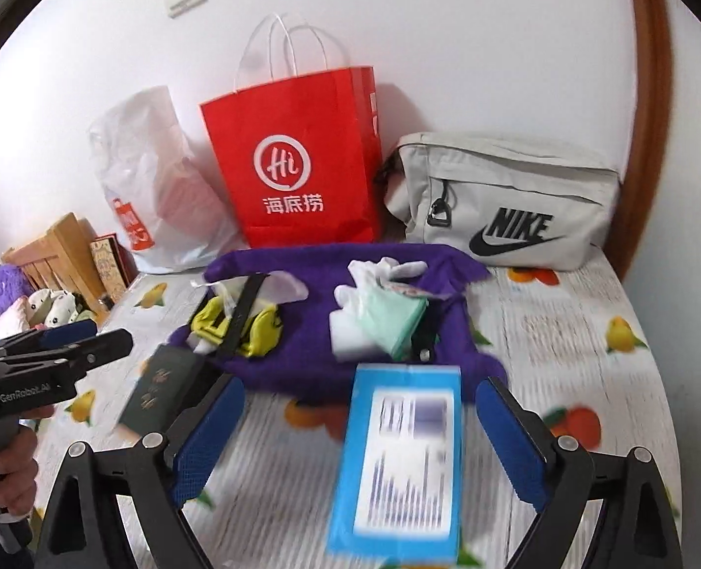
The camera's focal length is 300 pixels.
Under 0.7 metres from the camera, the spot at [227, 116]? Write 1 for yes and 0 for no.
1
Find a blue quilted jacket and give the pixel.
no blue quilted jacket in view
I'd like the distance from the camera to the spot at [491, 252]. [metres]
~0.380 metres
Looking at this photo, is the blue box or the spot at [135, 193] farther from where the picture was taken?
the spot at [135, 193]
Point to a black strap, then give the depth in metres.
[241, 324], 0.333 metres
